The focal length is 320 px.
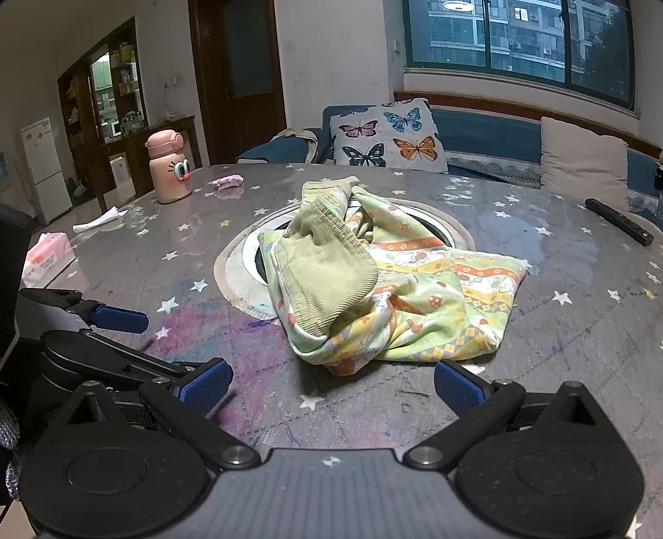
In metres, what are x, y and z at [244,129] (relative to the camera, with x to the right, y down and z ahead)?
(-0.754, -1.224, 2.529)

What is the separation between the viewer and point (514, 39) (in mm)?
1754

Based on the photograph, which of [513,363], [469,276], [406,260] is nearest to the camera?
[513,363]

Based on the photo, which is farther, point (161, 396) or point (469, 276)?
point (469, 276)

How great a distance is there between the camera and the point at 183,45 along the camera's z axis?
209.7cm

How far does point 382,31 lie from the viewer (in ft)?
5.303

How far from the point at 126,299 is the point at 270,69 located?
2518mm

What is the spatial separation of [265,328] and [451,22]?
9.344 ft

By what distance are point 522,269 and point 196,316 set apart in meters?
0.332

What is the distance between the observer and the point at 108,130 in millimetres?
3470

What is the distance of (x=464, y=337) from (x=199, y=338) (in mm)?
219

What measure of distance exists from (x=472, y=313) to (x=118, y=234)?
581mm

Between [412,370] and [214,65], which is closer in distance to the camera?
[412,370]

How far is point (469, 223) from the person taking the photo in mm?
416

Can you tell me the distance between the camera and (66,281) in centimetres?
37.5

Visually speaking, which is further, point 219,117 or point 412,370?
point 219,117

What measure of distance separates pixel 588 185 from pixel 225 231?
178.5cm

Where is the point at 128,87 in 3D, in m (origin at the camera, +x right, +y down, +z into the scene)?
(-2.275, -2.082, 2.634)

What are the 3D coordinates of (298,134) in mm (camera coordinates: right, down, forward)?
(-198, -808, 1797)

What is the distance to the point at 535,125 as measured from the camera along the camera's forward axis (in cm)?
142.3

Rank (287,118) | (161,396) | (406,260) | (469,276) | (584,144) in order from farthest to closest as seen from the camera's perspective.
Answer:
(287,118)
(584,144)
(406,260)
(469,276)
(161,396)

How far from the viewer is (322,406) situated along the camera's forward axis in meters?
0.201

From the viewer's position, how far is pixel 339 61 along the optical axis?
1827 millimetres
